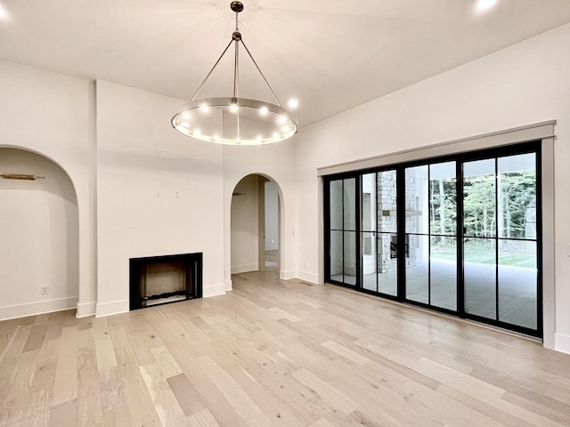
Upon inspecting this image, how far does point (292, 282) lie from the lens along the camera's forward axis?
5.95 metres

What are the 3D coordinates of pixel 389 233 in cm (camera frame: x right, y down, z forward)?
(177, 34, 467)

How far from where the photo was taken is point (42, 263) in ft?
13.5

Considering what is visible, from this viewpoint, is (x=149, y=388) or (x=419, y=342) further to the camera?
(x=419, y=342)

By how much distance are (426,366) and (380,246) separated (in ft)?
7.87

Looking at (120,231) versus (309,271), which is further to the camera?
(309,271)

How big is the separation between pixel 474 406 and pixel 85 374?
3.29 metres

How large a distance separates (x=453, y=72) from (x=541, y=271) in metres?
2.69

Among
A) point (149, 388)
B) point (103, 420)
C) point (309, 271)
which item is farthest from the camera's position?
point (309, 271)

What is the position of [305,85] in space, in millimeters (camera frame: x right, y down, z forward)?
(310, -1974, 4258)

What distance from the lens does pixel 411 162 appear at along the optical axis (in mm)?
4301

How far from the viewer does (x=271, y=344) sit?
310 centimetres

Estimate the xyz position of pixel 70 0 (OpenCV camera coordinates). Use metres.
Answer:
(-1.99, -1.98, 2.56)

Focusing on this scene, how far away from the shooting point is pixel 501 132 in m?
3.28

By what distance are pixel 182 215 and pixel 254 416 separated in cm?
344

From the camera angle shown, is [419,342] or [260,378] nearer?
[260,378]

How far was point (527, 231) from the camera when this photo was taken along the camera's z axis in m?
3.24

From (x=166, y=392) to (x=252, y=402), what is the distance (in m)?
0.73

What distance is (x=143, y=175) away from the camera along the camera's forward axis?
438 centimetres

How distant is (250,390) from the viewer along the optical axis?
7.55 feet

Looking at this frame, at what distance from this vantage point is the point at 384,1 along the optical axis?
257cm

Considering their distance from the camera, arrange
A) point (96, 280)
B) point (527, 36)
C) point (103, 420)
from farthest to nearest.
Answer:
point (96, 280)
point (527, 36)
point (103, 420)

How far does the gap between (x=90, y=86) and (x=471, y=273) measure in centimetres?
611
